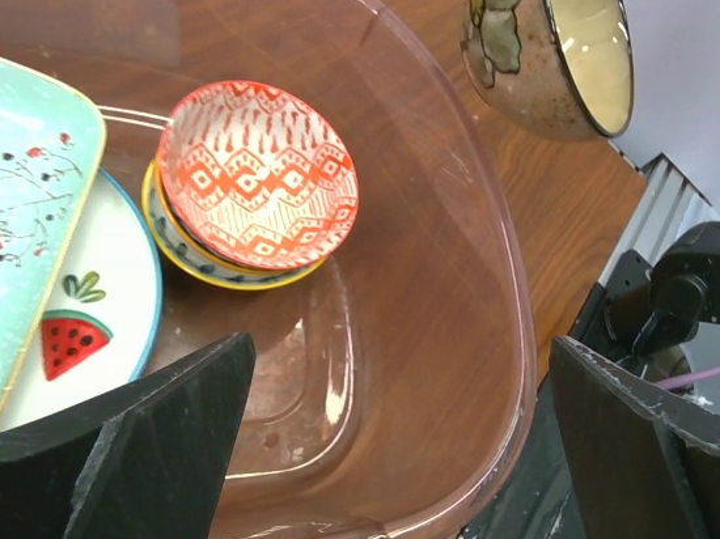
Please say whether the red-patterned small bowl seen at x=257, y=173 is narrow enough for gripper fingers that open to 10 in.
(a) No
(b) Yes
b
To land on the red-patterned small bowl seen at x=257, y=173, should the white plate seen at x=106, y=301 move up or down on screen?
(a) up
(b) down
a
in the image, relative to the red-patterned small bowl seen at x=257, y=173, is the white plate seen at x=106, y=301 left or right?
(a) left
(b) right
a
